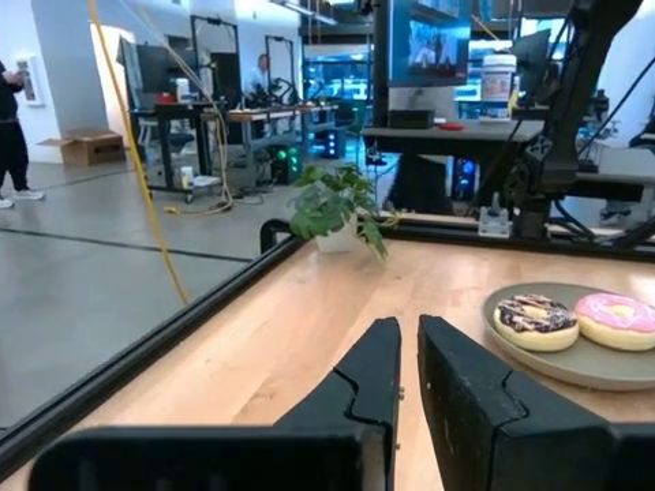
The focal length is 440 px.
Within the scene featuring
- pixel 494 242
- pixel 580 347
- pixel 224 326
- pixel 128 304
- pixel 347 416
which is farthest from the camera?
pixel 128 304

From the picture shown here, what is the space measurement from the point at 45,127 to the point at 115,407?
5.644 metres

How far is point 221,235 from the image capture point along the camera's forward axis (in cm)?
307.3

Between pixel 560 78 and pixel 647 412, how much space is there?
0.453 m

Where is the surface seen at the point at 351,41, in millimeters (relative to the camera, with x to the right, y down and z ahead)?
(259, -2146, 4647)

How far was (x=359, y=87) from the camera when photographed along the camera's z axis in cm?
450.9

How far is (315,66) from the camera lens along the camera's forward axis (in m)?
4.547

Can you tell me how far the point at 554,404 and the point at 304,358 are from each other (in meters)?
0.378

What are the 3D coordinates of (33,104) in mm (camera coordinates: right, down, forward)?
(-3127, -1508, 4964)

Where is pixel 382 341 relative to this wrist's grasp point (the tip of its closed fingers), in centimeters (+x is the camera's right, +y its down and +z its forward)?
(-0.8, -0.1, -2.1)

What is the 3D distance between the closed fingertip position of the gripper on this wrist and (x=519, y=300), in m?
0.377

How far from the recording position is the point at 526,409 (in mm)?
58

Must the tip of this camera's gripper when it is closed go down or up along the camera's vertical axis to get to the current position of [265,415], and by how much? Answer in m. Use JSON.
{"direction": "down", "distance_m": 0.115}

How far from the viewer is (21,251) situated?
112.69 inches

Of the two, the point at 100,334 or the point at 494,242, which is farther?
the point at 100,334

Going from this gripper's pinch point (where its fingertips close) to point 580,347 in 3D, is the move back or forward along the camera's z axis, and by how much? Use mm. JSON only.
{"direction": "forward", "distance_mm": 292}

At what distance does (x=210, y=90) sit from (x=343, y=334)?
3.806 meters

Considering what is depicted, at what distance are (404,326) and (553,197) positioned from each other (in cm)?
36.5

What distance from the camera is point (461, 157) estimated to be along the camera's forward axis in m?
1.099

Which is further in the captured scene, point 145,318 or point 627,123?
point 627,123

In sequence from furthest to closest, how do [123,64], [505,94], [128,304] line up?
[123,64], [128,304], [505,94]

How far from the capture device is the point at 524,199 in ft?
2.191

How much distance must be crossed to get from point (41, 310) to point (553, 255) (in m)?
2.250

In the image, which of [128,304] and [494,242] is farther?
[128,304]

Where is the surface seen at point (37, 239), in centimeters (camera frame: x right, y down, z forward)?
(-191.8, -4.0, 308.1)

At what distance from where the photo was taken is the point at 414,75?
1.219 metres

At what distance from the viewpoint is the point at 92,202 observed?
3.937m
